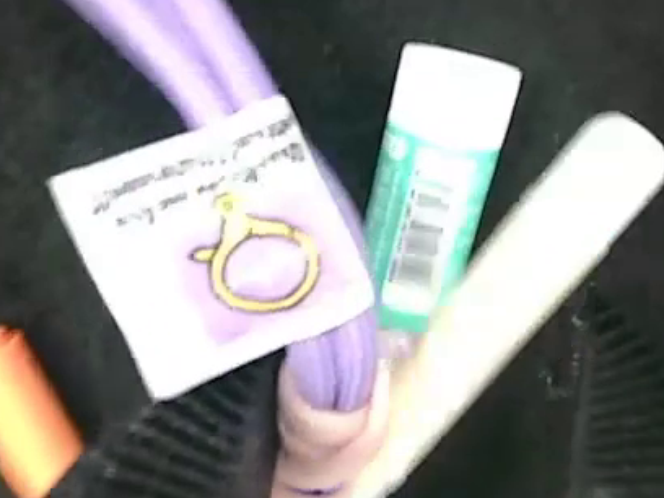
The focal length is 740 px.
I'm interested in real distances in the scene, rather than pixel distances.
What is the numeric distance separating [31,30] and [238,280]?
0.063m

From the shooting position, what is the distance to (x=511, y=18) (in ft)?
0.431

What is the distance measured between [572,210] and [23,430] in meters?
0.110

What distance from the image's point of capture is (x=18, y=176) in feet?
0.458

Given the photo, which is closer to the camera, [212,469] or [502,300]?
[212,469]

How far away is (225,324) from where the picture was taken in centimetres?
10.7

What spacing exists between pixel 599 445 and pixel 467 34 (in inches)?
2.99

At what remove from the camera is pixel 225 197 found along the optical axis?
0.342ft

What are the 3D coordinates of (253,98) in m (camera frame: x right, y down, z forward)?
(-0.011, -0.021, 0.104)

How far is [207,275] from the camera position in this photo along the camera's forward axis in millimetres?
105

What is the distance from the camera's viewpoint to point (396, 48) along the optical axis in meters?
0.133

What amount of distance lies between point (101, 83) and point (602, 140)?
91 mm

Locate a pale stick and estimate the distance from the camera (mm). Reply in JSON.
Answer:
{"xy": [552, 228], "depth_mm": 134}

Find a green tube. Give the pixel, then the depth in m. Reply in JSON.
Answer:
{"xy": [430, 187], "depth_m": 0.126}

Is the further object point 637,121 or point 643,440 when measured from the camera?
point 637,121

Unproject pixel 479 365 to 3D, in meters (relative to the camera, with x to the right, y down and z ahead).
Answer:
(0.028, 0.022, 0.139)

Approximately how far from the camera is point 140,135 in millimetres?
138

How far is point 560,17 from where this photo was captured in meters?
0.131
